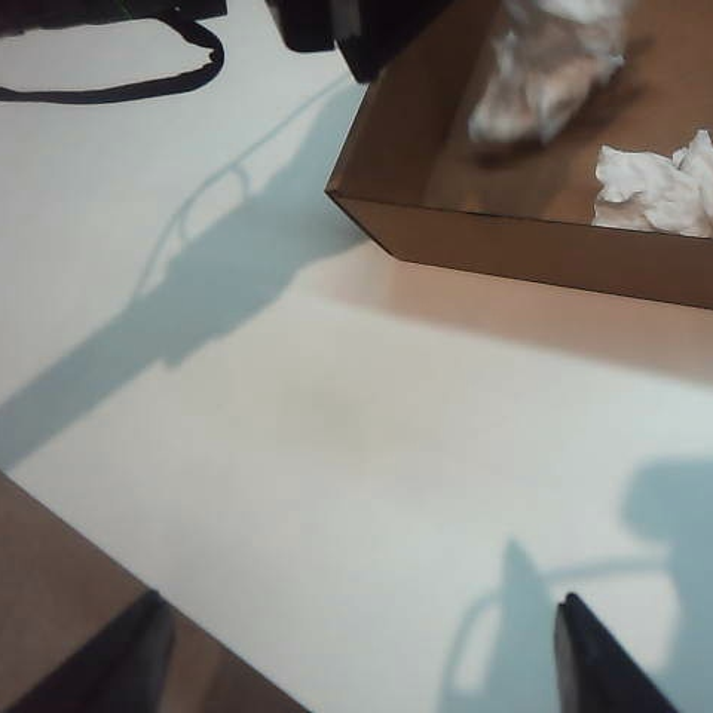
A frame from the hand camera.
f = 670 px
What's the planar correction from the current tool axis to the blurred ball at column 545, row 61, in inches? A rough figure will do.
right 2; up 1
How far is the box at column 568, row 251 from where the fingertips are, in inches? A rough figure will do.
8
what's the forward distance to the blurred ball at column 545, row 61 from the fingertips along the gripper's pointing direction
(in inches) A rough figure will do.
11
